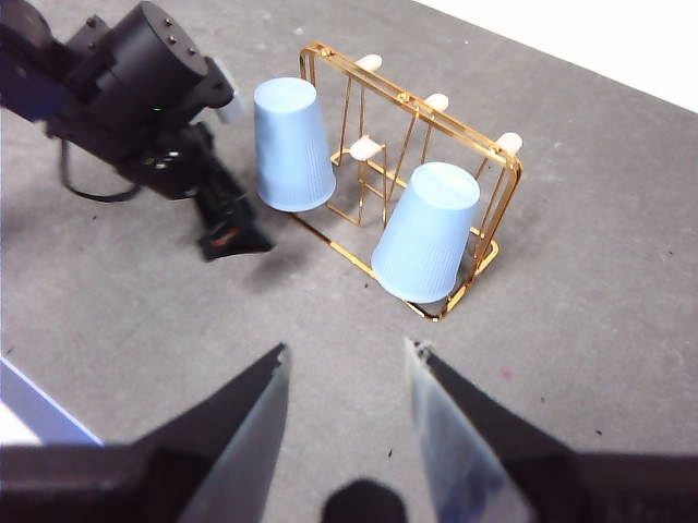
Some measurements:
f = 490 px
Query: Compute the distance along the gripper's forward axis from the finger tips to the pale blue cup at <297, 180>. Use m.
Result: I'd say 0.349 m.
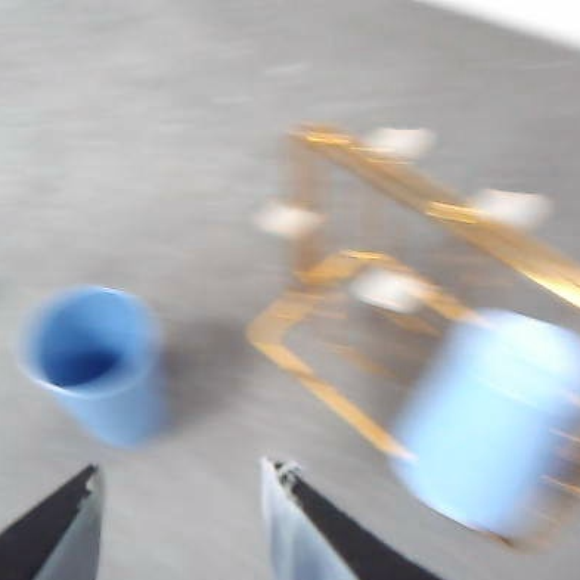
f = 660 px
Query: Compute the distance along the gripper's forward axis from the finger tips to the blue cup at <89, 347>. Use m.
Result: I'd say 0.344 m.
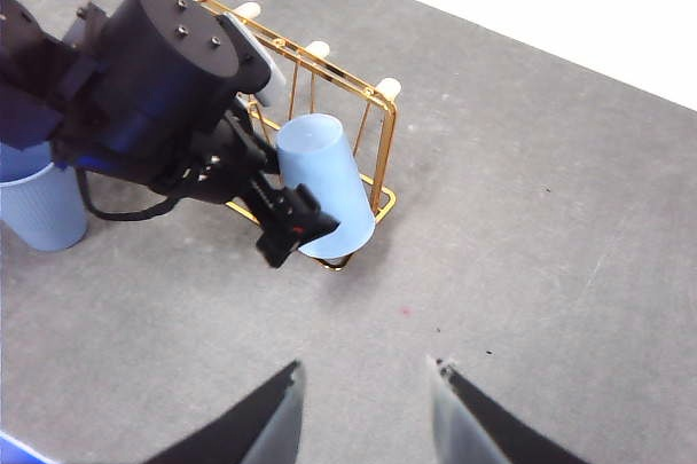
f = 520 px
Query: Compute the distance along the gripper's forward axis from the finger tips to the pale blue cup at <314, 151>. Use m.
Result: I'd say 0.276 m.
